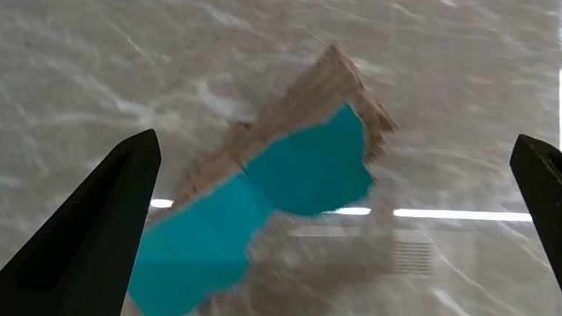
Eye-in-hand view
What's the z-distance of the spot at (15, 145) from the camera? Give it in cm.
18.7 centimeters
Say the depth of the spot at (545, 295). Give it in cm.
19.5 centimeters
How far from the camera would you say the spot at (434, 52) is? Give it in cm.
20.4 centimeters
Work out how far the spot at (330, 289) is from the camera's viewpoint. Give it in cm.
18.9 centimeters
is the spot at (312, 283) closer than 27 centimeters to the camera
yes
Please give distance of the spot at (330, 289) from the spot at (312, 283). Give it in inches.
0.3 inches
